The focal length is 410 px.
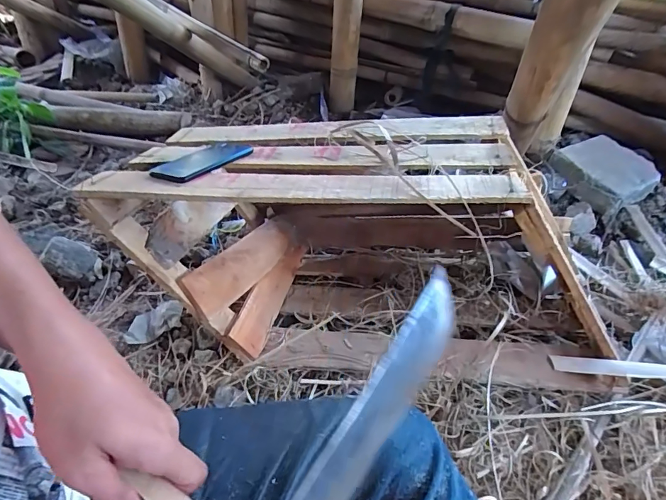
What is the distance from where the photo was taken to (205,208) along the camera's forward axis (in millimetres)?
775

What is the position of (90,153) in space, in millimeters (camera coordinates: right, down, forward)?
(-756, -299, 1292)

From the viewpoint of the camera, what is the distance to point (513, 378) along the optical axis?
65.7 centimetres

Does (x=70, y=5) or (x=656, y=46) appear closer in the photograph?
(x=656, y=46)

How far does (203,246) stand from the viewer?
0.961m

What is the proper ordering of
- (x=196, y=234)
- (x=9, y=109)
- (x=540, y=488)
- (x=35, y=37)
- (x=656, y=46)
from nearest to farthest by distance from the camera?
(x=540, y=488) < (x=196, y=234) < (x=656, y=46) < (x=9, y=109) < (x=35, y=37)

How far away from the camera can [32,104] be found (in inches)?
54.20

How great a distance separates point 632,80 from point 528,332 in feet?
2.996

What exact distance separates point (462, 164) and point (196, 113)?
114.4cm

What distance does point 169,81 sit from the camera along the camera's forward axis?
1681 millimetres

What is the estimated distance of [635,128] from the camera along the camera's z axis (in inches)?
48.24

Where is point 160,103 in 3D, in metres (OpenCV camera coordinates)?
(-0.635, -0.540, 1.528)

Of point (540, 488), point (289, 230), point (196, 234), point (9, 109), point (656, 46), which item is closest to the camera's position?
point (540, 488)

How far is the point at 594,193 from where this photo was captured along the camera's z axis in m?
1.015

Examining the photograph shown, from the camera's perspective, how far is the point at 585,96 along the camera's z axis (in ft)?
3.952

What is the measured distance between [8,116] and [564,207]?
1682 millimetres

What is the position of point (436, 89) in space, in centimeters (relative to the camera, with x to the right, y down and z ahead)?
(34.9, -54.0, 139.9)

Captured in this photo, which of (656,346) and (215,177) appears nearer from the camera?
(215,177)

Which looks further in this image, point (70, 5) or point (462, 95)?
point (70, 5)

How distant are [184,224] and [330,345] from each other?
1.058ft

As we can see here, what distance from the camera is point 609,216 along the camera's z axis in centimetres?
100.8

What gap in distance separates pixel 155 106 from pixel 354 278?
3.509 feet

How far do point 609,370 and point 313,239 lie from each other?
582 mm
